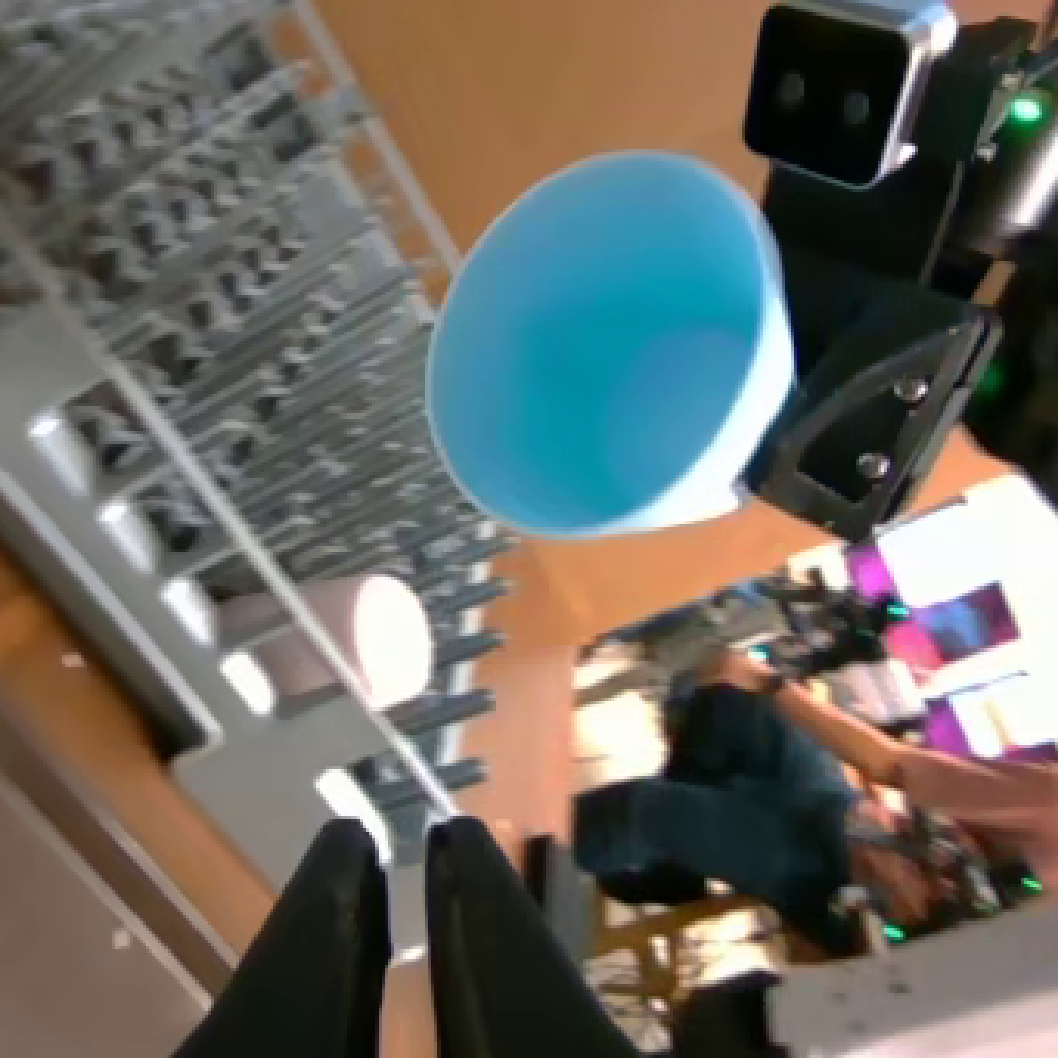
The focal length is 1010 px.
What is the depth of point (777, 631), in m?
2.564
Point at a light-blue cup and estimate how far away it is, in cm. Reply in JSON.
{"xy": [628, 355], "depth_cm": 22.1}
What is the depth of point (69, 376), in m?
0.350
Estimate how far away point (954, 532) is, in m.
2.816
